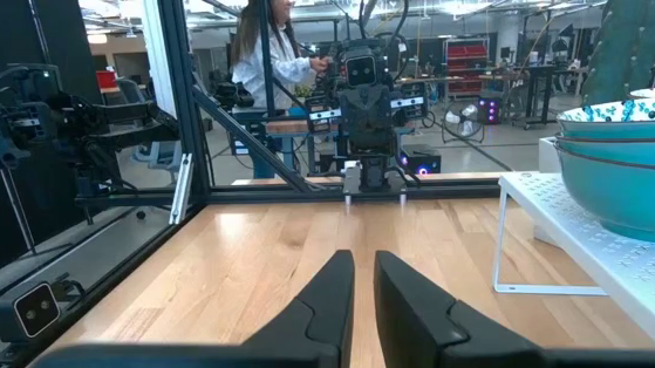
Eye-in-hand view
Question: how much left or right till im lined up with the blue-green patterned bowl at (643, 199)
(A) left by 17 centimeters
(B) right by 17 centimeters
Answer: B

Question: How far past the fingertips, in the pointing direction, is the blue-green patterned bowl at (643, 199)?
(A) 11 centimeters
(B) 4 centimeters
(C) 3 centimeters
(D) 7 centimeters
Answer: A

